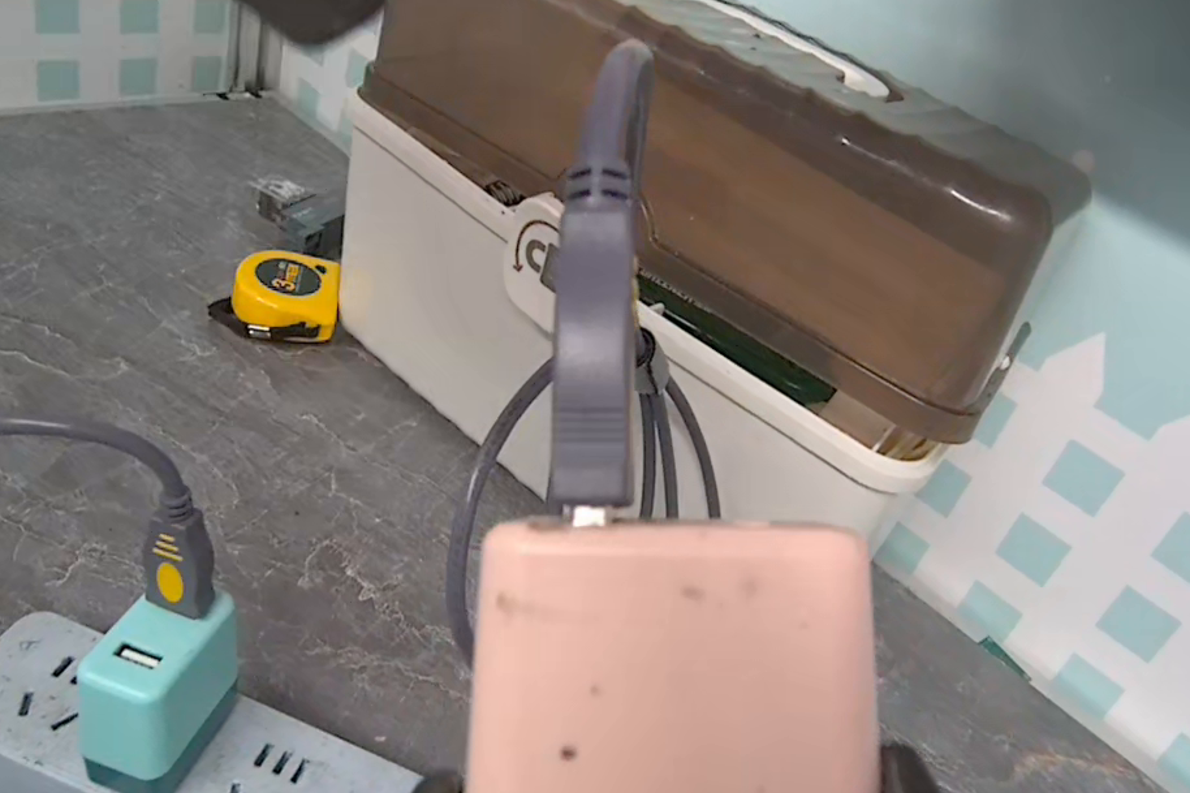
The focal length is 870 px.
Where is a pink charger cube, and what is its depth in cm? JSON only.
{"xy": [678, 735], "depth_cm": 8.4}
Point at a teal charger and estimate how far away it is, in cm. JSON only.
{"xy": [158, 675], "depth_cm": 24.2}
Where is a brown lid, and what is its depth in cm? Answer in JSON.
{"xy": [852, 219], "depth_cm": 31.1}
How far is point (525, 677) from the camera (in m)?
0.086
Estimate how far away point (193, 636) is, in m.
0.253
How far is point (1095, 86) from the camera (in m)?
0.422
